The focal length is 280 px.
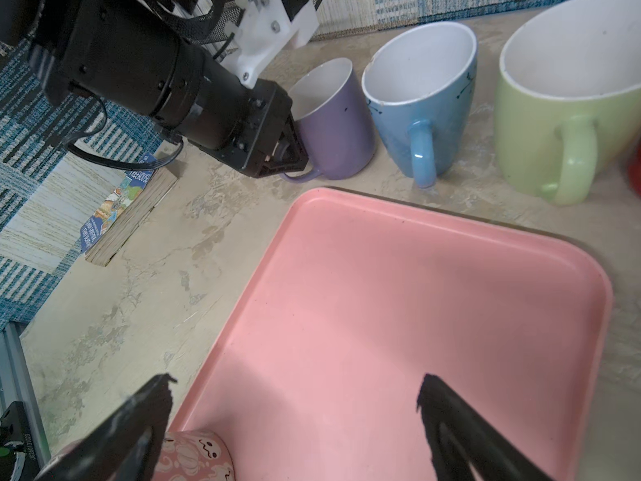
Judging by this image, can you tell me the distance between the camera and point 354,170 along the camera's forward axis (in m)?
0.315

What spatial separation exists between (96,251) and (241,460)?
0.403m

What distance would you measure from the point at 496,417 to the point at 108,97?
0.307m

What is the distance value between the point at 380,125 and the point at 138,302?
1.271 feet

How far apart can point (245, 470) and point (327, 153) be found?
0.921ft

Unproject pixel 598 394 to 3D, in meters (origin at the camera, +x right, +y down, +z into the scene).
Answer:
(0.166, 0.086, 0.183)

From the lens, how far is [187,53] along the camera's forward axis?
0.166m

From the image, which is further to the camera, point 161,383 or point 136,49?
point 136,49

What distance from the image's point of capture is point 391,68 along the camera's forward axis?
0.813ft

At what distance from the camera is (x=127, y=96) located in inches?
6.10

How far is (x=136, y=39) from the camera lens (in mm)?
142

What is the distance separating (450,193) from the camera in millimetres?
274

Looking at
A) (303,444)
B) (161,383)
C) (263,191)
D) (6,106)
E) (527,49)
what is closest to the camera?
(161,383)

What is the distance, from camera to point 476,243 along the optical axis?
24.4 centimetres

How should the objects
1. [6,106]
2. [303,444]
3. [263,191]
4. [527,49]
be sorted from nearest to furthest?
[527,49], [303,444], [263,191], [6,106]

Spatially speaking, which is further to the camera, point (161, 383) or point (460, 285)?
point (460, 285)

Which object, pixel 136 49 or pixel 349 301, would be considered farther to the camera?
pixel 349 301

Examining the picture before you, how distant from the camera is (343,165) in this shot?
0.993ft

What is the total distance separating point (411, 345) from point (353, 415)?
6.8cm

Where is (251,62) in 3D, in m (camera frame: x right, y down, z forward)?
(-0.053, -0.126, 0.204)

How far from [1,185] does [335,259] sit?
0.623 metres

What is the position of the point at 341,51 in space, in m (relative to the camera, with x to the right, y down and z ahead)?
(0.033, -0.290, 0.455)

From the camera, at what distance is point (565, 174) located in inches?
6.35
